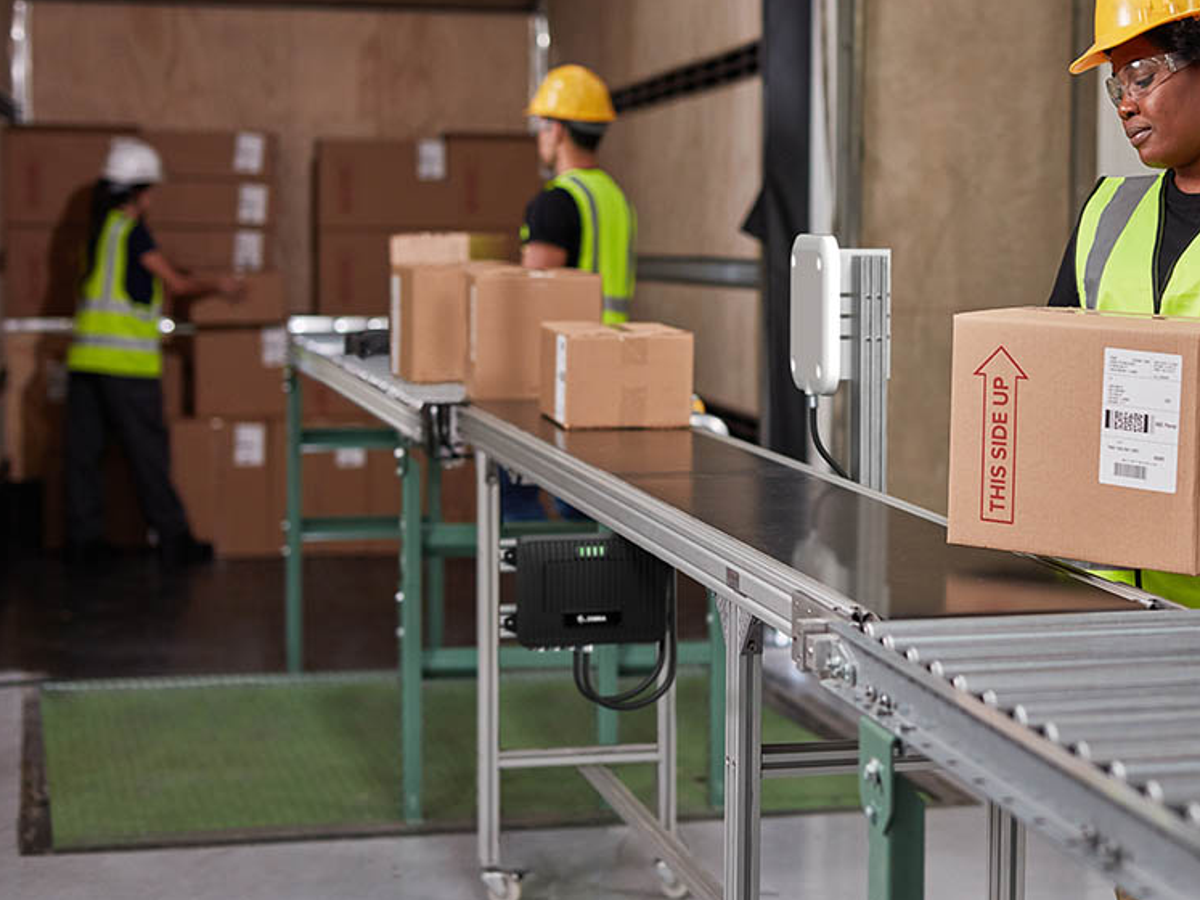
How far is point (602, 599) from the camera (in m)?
3.92
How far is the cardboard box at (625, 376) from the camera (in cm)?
405.9
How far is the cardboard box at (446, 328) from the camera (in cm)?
494.1
